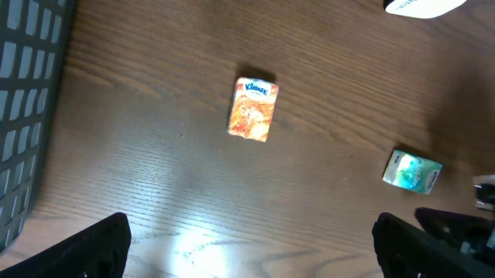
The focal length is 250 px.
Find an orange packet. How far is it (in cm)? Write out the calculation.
Location: (255, 92)
Edge pixels: (245, 138), (258, 80)
Apparent size = √((258 - 245)² + (138 - 80)²) = 59 px
True size ≈ 7.4 cm
Depth = focal length · true size / apparent size = 250 · 7.4 / 59 = 31.4 cm
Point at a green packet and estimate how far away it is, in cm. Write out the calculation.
Location: (411, 171)
Edge pixels: (387, 164), (435, 180)
Apparent size = √((435 - 387)² + (180 - 164)²) = 51 px
True size ≈ 7.5 cm
Depth = focal length · true size / apparent size = 250 · 7.5 / 51 = 36.8 cm
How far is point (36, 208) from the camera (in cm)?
31.4
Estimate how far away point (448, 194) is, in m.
0.440
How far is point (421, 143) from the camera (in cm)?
40.9
